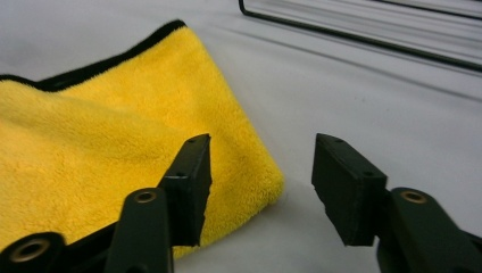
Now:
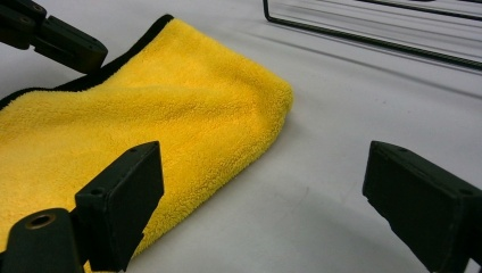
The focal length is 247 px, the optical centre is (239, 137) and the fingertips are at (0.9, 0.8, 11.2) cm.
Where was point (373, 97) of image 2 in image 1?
[353, 95]
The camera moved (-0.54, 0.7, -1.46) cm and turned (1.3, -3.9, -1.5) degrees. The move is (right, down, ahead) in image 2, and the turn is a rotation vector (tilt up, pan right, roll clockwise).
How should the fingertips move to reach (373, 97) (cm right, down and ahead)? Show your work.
Match in image 1: (353, 95)
Lens distortion: small
With the camera's turn undone = (353, 95) rotated by (-1.3, 3.9, 1.5) degrees = (375, 103)
Disparity in y = 103 - 97 = 6 px, too small to triangulate
Depth ≈ 16.5 cm
Right of the camera = (x - centre x) × depth / focal length = (373 - 239) × 16.5 / 247 = 9.0 cm
Down from the camera = (y - centre y) × depth / focal length = (97 - 137) × 16.5 / 247 = -2.7 cm
From the fingertips = (right, down, depth) - fingertips = (9.0, -2.7, 16.5) - (0.9, 0.8, 11.2) = (8.1, -3.5, 5.3) cm
Would closing now pinch that exact spot? no
